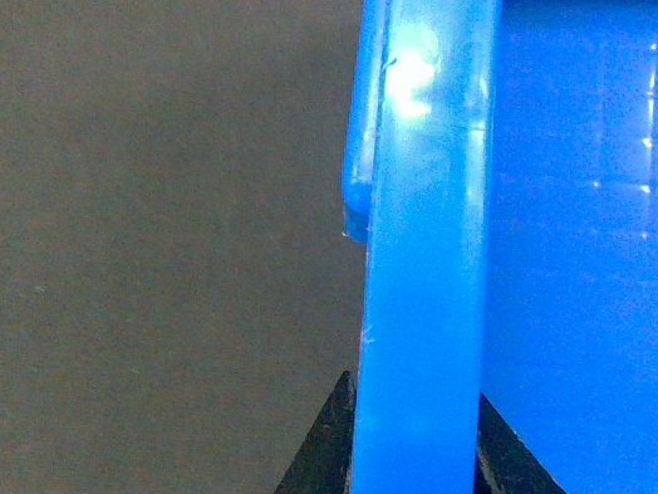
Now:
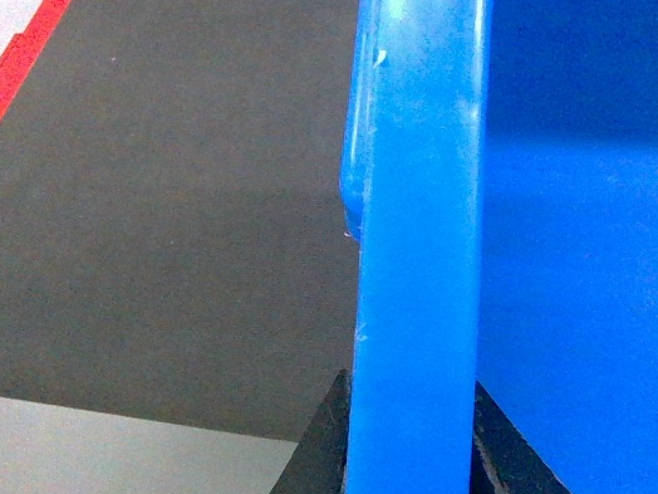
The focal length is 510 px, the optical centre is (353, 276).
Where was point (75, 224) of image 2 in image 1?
out of view
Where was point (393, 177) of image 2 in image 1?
moved
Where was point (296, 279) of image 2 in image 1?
[214, 331]
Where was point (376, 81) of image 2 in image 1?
moved
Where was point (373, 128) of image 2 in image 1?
moved
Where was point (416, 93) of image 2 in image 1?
moved
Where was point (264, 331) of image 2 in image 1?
[175, 406]
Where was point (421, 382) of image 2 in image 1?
moved
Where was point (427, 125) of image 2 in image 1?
moved
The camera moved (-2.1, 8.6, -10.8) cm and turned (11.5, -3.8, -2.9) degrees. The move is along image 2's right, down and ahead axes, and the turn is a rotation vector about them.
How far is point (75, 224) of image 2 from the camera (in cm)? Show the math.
Match in image 1: out of view, so can't triangulate
Depth by eye ≈ 46.1 cm
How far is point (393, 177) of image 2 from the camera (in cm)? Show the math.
Match in image 1: it moved, so can't triangulate
Depth by eye ≈ 6.8 cm
